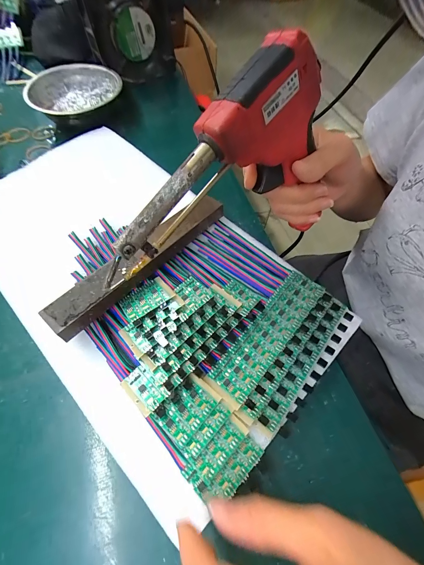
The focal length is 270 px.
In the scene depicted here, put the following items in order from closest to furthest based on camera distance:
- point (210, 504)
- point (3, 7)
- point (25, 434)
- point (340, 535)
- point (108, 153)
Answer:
point (340, 535) → point (210, 504) → point (25, 434) → point (108, 153) → point (3, 7)

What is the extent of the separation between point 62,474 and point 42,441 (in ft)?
0.092

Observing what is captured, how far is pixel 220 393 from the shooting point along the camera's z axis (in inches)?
7.64

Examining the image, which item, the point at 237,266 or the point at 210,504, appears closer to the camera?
the point at 210,504

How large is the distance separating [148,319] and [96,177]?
249mm

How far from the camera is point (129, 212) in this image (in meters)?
0.426

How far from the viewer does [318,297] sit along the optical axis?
0.226m

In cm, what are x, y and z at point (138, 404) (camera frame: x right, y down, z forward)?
(-5.1, 8.5, 18.6)

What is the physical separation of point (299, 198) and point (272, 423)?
17.7cm

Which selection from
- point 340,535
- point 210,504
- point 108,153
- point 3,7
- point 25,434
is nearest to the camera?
point 340,535

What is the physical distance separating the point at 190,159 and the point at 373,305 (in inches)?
9.20

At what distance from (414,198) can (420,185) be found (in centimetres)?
1.2

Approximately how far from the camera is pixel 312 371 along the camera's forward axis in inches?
8.06

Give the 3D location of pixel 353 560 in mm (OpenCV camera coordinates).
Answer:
(56, 110, 105)

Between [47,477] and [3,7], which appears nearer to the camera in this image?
[47,477]

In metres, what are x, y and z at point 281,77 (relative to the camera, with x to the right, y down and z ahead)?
(0.041, -0.120, 0.156)

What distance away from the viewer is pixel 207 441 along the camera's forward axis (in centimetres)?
17.9

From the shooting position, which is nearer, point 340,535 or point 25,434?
point 340,535

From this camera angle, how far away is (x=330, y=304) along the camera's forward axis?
0.226m

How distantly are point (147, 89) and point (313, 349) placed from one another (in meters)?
0.488

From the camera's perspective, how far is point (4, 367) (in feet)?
0.732

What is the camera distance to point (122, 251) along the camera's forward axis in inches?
6.24

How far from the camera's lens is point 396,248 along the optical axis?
241 mm
